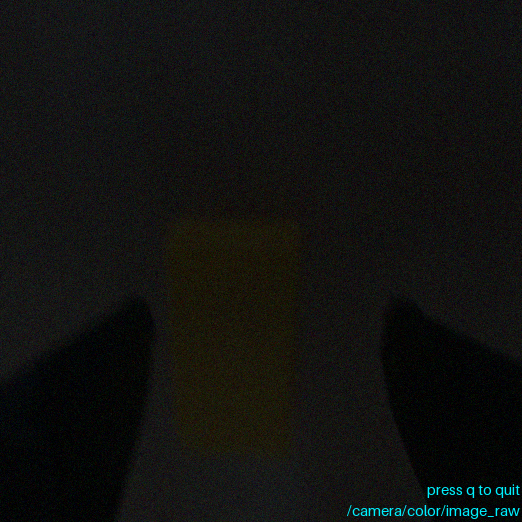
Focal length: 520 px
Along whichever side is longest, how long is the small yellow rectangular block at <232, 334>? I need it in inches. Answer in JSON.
{"estimate_in": 2.2}
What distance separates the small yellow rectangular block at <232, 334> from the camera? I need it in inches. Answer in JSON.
{"estimate_in": 4.5}
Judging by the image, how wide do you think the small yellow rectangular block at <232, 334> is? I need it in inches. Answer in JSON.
{"estimate_in": 1.1}
